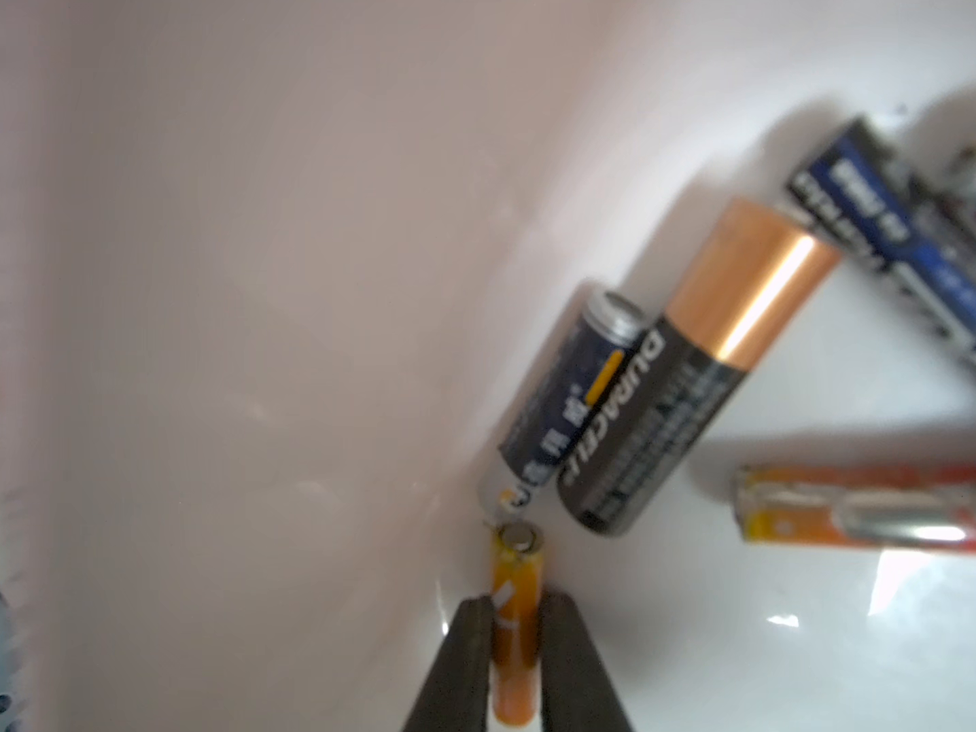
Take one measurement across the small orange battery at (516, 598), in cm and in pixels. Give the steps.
Real size ≈ 4.1 cm
Edges: (515, 726), (518, 520)
Size in pixels = √((518 - 515)² + (726 - 520)²) = 206 px
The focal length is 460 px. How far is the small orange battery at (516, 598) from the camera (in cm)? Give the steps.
Depth = focal length · real size / size in pixels = 460 · 4.1 / 206 = 9.2 cm
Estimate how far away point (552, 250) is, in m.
0.07
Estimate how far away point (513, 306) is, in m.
0.08
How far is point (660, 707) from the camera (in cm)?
8.7
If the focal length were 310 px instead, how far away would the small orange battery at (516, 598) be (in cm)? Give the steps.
Depth = focal length · real size / size in pixels = 310 · 4.1 / 206 = 6.2 cm
